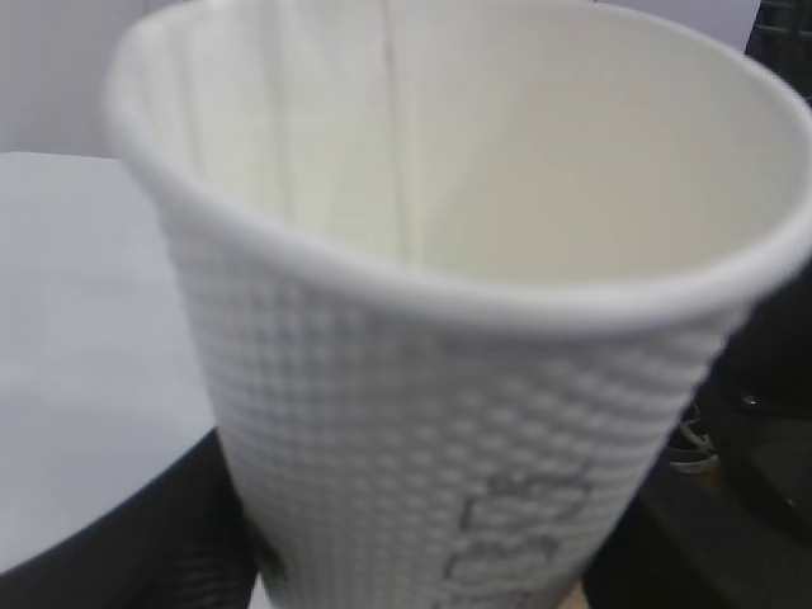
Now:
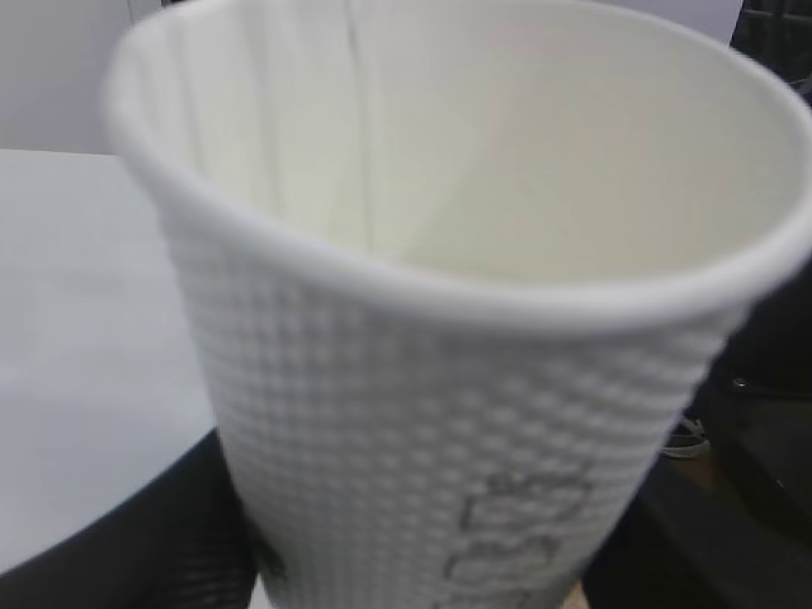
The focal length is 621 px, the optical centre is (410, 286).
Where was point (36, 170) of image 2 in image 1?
[43, 172]
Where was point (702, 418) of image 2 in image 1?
[710, 433]
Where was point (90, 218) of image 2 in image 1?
[97, 221]
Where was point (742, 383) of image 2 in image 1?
[753, 401]
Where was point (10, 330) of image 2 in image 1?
[15, 332]
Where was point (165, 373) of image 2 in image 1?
[169, 378]
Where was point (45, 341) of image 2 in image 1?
[49, 344]
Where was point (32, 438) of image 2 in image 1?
[35, 441]
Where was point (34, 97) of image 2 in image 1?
[44, 98]
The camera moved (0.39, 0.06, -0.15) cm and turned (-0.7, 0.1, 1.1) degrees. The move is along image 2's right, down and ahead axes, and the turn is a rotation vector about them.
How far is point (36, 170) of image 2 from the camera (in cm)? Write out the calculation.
Same point in image 1: (43, 172)
Lens distortion: small
Corrected for the turn = (43, 172) rotated by (0.7, -0.1, -1.1) degrees = (39, 171)
Disparity in x = 39 - 36 = 3 px, too small to triangulate
Depth ≈ 50.6 cm
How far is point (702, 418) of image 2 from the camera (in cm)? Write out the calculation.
Same point in image 1: (710, 433)
Lens distortion: small
Corrected for the turn = (710, 433) rotated by (0.7, -0.1, -1.1) degrees = (711, 419)
Disparity in x = 711 - 702 = 9 px, too small to triangulate
Depth ≈ 31.7 cm
